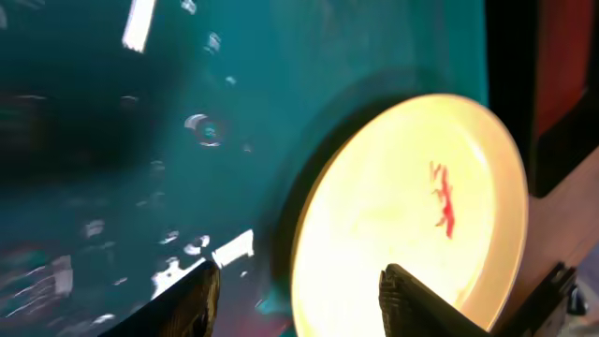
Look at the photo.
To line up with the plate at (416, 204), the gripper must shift right.
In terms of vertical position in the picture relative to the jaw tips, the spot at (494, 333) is further down.
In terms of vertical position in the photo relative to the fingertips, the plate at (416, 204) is further up.
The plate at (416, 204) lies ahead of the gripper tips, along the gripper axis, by 9 centimeters.
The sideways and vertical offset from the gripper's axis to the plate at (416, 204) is 7 centimeters to the right and 3 centimeters down.
